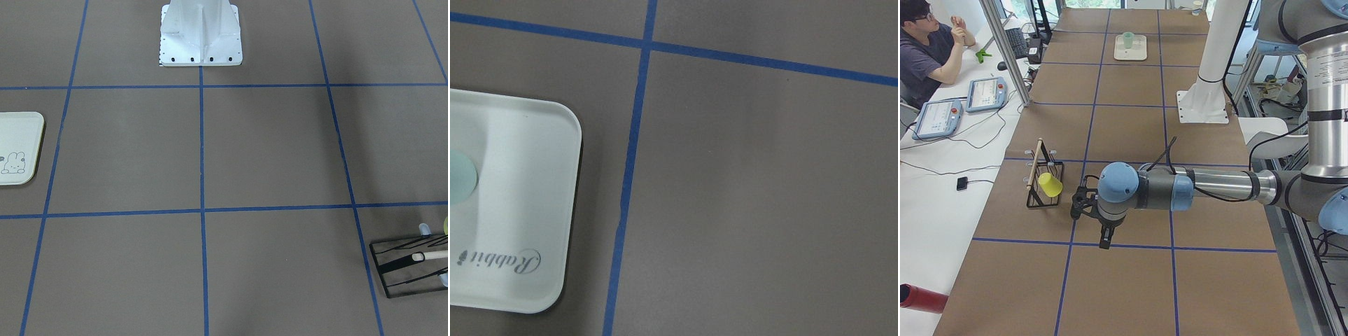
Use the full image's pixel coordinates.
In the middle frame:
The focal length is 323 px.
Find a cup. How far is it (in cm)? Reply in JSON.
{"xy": [457, 178], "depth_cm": 34.9}
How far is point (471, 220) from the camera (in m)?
0.349
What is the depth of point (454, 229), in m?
0.348
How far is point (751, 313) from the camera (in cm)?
36.3
